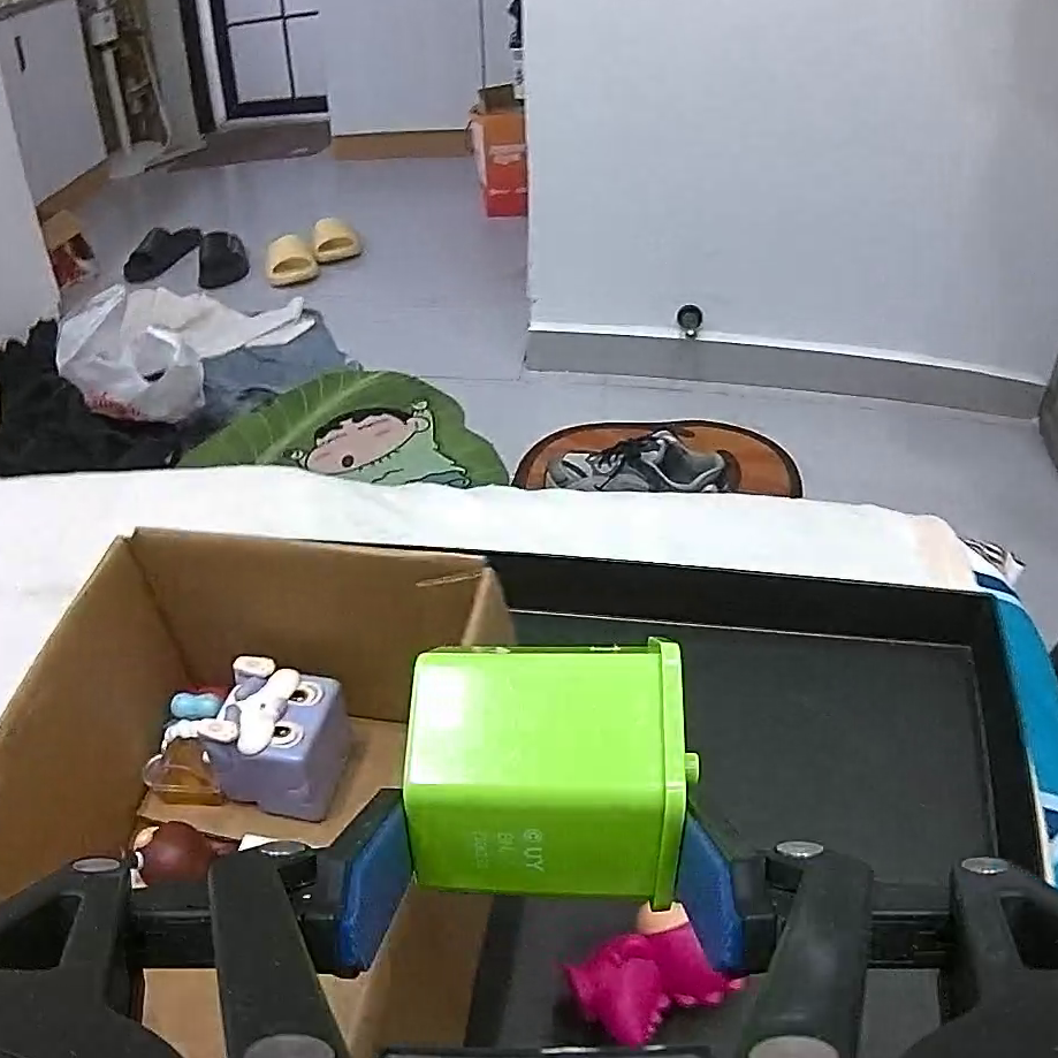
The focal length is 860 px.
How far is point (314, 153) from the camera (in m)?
2.390
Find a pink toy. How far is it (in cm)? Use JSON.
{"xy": [647, 980], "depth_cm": 25.7}
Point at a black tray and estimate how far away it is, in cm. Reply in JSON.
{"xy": [843, 721], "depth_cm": 35.5}
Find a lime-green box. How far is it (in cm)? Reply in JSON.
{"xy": [543, 773], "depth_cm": 12.8}
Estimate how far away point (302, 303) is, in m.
1.642
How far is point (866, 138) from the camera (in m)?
1.081
